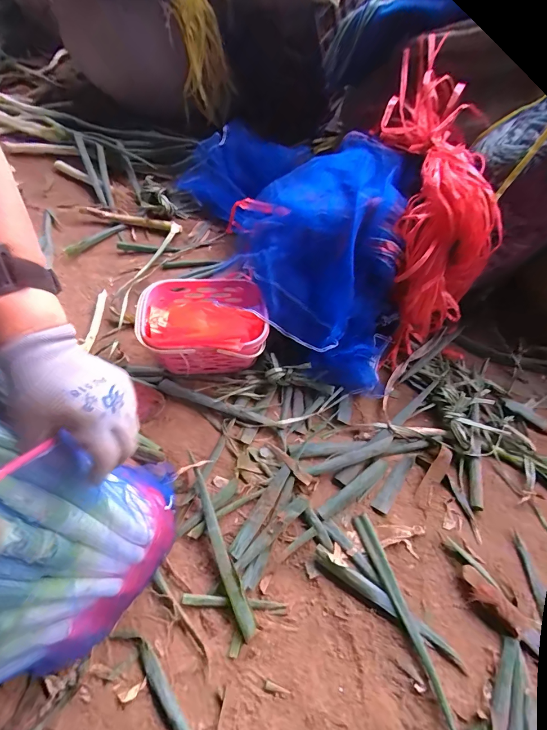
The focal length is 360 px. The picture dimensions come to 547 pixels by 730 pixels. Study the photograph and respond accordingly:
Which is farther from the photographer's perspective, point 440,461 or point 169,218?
point 169,218

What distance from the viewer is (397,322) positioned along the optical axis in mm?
841

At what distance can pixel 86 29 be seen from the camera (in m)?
1.129

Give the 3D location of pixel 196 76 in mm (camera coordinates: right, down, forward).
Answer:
(-229, -859, 1083)

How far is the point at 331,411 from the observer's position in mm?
813

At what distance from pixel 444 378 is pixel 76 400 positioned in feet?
2.508

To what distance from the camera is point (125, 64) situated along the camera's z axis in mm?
1125

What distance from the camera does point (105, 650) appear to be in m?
0.627

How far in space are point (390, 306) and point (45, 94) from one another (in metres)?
1.605

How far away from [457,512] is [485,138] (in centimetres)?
76.5

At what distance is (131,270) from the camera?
101.8 centimetres

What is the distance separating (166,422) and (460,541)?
0.636 metres

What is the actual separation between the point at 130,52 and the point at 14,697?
1.565 meters

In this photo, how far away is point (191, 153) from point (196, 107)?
0.129m

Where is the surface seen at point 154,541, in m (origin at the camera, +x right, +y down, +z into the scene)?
(-0.197, 0.290, 0.599)

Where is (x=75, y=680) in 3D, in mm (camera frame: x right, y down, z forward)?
(-331, 525, 605)

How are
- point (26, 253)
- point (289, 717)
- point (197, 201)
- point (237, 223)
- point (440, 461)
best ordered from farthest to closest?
1. point (197, 201)
2. point (237, 223)
3. point (440, 461)
4. point (289, 717)
5. point (26, 253)

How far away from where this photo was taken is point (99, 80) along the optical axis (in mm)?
1213

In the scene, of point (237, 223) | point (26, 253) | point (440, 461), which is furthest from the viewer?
point (237, 223)

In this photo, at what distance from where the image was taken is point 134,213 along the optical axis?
3.537 ft

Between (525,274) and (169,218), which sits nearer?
(525,274)

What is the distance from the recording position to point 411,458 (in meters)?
0.767

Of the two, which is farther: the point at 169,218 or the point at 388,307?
the point at 169,218
